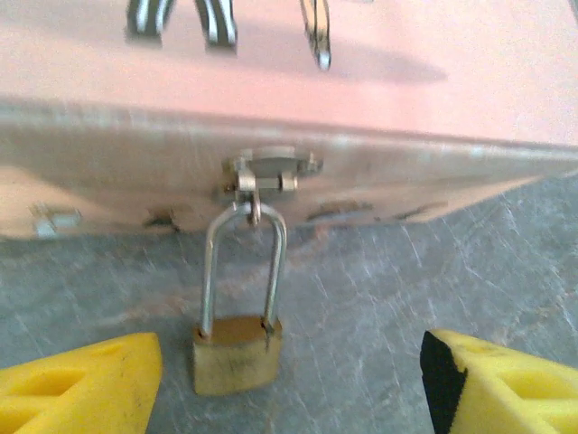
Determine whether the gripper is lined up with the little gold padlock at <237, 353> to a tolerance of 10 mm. No.
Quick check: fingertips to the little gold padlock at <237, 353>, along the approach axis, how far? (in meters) Only counting the approach direction, the little gold padlock at <237, 353> is forward of the fingertip plane by 0.015 m.
